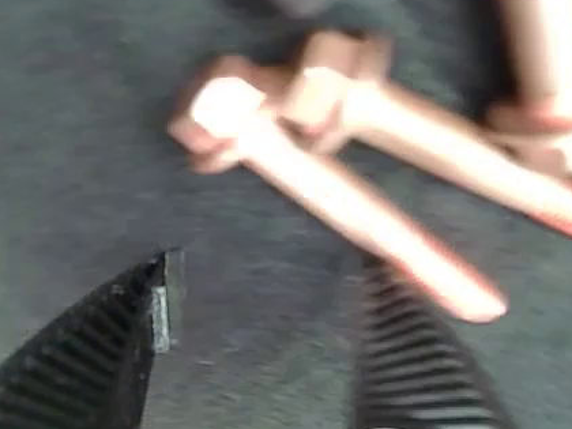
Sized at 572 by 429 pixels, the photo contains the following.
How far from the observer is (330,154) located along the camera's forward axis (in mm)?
111

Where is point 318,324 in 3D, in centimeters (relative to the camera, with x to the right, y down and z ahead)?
(0.7, 2.4, 13.9)

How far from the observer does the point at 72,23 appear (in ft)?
0.350

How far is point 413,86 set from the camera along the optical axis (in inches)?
4.05

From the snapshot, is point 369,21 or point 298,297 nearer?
point 369,21

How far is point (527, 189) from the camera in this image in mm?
105

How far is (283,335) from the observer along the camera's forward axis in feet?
0.468

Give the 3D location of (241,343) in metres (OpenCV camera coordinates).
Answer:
(-0.010, 0.030, 0.147)

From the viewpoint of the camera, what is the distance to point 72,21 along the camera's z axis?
10.6 cm

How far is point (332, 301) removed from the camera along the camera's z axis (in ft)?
0.439

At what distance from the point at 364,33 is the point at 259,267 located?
55mm

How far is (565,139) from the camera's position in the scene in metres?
0.096

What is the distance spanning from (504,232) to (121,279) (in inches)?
2.83

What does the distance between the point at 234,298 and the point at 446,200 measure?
0.051 metres

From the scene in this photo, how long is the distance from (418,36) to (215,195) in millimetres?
49

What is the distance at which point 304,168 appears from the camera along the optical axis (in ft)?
0.357

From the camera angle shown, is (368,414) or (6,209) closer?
(368,414)

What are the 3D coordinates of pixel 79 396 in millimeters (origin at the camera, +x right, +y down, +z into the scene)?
(-30, 27, 90)

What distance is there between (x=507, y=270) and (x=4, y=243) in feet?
0.362

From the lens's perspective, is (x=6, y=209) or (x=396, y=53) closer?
(x=396, y=53)

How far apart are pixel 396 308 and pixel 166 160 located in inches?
2.02
